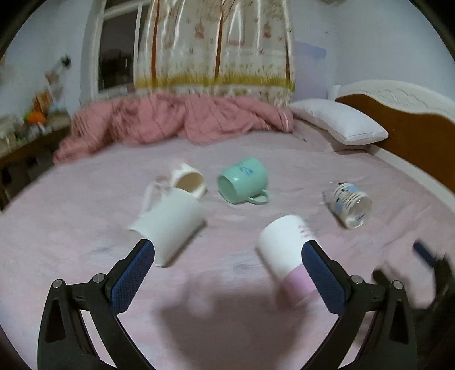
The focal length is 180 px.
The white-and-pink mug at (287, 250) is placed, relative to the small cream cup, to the right in this shot.
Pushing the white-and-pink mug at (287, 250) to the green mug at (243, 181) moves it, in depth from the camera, farther
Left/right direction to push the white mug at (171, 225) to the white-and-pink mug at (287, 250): right.
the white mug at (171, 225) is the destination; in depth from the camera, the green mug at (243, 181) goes closer
